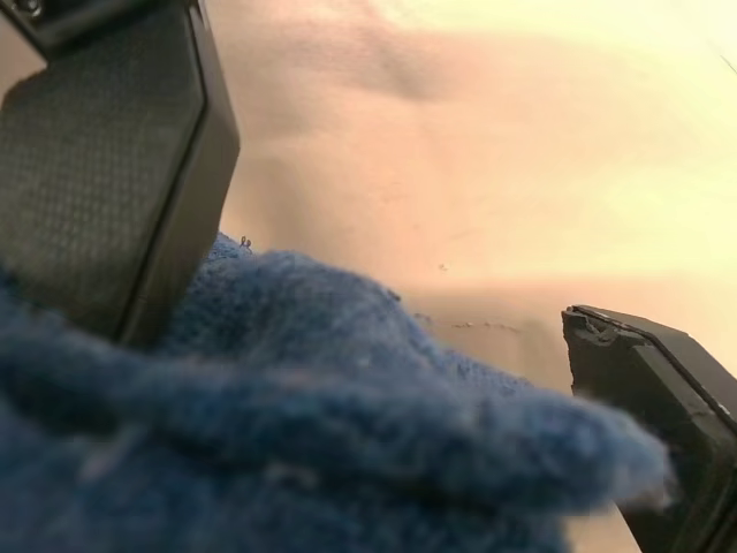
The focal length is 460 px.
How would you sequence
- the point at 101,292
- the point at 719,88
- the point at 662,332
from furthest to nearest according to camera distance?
the point at 719,88, the point at 662,332, the point at 101,292

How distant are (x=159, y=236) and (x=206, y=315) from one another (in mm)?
17

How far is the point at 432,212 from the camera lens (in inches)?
5.50

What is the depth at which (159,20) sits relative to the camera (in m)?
0.06

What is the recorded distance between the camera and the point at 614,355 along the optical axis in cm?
8.4

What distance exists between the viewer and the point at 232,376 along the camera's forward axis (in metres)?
0.06

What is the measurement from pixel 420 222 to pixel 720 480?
93 millimetres

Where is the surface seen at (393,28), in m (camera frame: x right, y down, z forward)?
(0.013, -0.102, 0.186)

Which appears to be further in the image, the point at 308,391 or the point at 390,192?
the point at 390,192

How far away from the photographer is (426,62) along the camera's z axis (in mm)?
178

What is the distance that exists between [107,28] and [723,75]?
0.863 ft

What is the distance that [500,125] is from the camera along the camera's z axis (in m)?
0.17

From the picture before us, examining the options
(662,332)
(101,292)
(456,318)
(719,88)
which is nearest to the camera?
(101,292)

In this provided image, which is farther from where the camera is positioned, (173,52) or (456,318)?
(456,318)

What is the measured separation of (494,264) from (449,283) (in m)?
0.02

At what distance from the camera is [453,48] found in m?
0.19

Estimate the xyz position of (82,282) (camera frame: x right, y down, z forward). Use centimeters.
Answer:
(-3.3, 0.1, 5.3)

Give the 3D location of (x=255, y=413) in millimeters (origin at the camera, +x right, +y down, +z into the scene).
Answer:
(-14, 18, 60)

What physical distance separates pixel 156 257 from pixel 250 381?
0.83 inches

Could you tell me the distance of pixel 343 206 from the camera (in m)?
0.14

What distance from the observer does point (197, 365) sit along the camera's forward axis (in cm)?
6.3

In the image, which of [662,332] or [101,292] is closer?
[101,292]

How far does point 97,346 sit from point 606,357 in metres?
0.09
